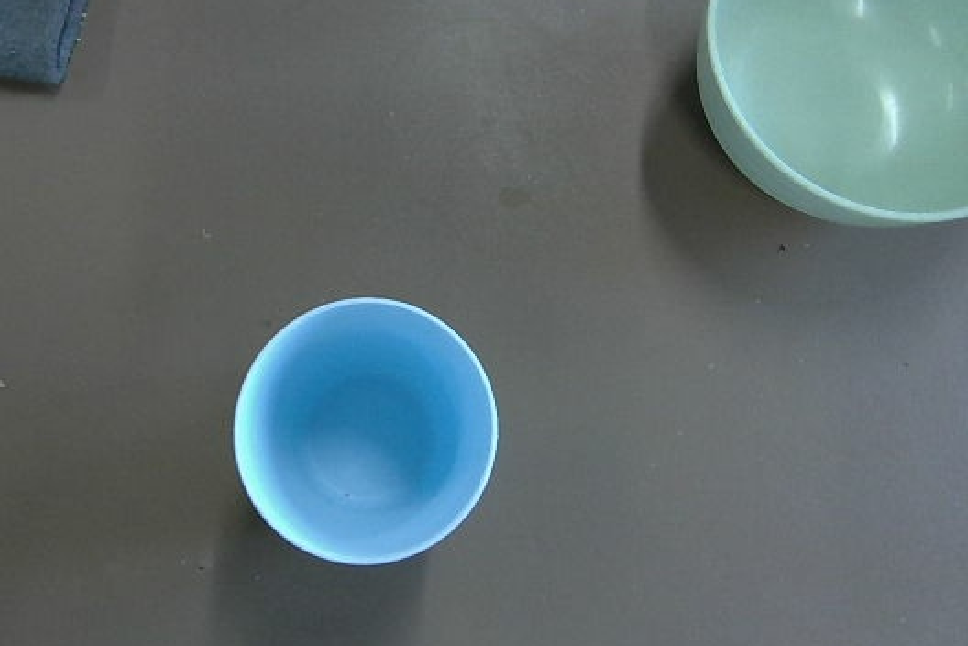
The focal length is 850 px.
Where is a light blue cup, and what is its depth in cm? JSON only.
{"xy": [365, 430], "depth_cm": 32.8}
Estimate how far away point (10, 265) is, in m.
0.341
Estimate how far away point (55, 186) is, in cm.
34.9
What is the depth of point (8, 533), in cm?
31.9
